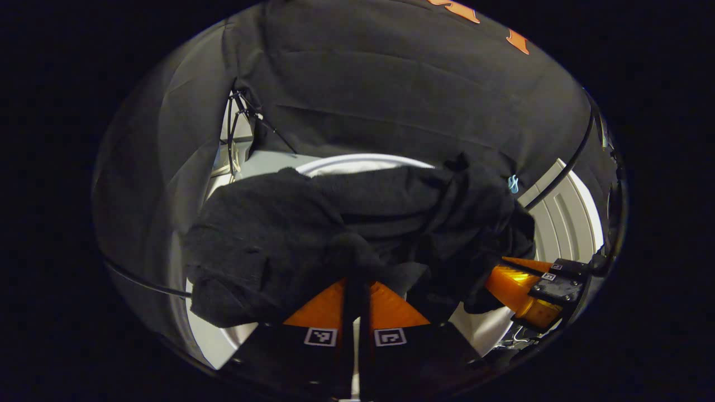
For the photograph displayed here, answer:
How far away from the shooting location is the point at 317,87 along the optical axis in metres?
0.59

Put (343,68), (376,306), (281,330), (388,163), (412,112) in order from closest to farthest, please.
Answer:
1. (281,330)
2. (376,306)
3. (388,163)
4. (343,68)
5. (412,112)

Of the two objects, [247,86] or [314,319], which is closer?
[314,319]

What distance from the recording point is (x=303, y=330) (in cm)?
6.7

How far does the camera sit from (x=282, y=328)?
66mm

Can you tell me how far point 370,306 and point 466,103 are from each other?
0.86 metres

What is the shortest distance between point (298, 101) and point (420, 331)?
0.88m

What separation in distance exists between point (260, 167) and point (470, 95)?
105.6 centimetres

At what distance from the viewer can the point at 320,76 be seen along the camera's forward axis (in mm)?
537

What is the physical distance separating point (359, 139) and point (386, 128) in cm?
15.1

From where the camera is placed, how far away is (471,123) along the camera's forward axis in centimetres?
62.3

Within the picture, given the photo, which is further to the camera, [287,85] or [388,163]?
[287,85]

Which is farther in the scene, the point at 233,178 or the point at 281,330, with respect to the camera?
the point at 233,178

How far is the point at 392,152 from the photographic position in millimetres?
877

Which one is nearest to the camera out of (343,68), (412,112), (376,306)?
(376,306)

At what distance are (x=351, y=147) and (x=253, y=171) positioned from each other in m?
0.52

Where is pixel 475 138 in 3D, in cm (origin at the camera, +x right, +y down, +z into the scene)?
(58.7, -36.4, 68.5)

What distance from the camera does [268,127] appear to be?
715 millimetres

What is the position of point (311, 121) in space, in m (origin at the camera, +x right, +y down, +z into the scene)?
(-0.214, -0.435, 0.747)

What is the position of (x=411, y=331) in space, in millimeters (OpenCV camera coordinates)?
(29, 76, 66)

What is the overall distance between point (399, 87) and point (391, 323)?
31.25 inches

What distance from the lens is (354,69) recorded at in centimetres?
51.0

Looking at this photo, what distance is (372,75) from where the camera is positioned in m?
0.53
